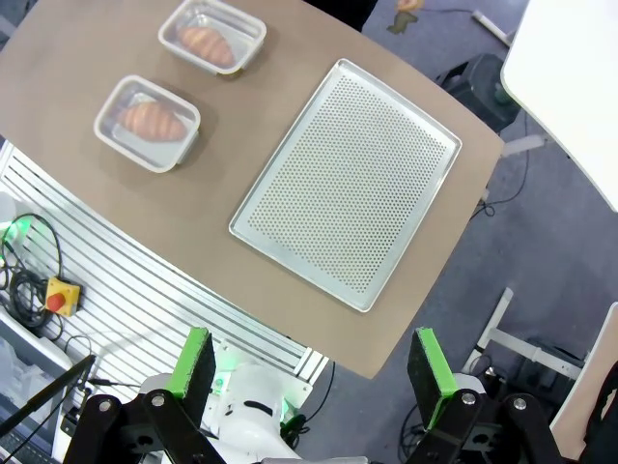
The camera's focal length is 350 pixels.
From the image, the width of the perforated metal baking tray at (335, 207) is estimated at 30.5 centimeters.
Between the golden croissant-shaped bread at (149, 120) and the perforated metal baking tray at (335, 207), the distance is 38.1 centimeters.
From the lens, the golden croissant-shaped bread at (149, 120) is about 56.1 centimeters away.
